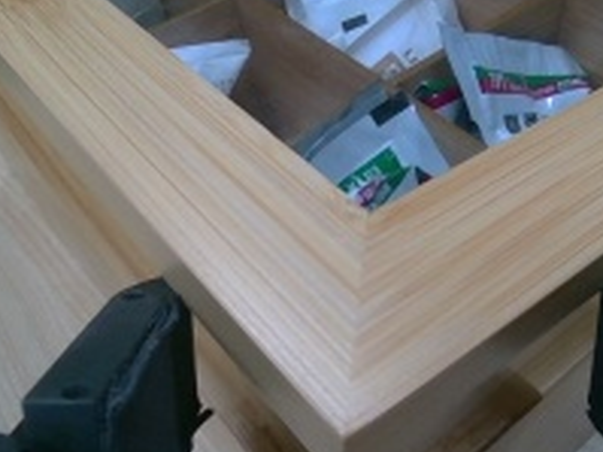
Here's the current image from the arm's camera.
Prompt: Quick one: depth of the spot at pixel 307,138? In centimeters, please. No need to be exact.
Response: Depth: 15 cm.

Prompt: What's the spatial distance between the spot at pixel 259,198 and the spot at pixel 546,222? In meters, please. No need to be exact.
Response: About 0.04 m apart.

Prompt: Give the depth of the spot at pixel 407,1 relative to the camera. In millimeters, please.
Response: It's about 218 mm away.

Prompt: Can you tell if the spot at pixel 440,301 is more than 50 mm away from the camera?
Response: Yes.

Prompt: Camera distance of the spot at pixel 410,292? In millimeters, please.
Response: I'd estimate 75 mm.

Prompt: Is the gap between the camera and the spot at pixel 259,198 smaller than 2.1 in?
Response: No.

